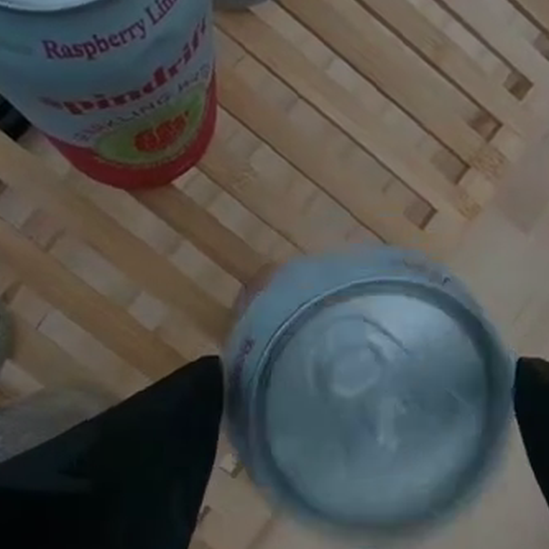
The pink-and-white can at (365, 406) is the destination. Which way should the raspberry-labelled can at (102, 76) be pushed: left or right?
Right.
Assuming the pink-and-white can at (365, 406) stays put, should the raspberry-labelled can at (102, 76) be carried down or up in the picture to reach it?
Down.
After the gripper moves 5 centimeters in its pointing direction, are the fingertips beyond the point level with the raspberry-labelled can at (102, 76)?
Yes.
